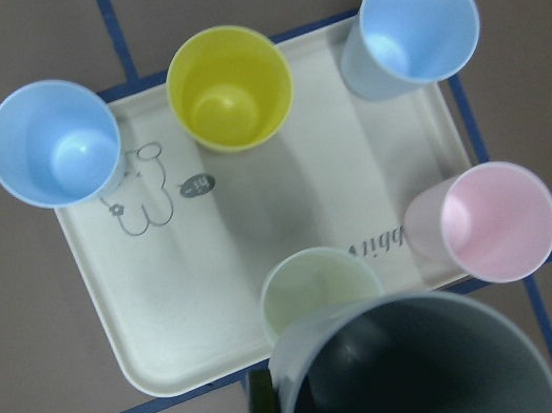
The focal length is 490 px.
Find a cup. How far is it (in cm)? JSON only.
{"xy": [415, 30], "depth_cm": 36.0}
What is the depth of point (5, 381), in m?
0.333
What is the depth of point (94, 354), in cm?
34.0
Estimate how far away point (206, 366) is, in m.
0.347
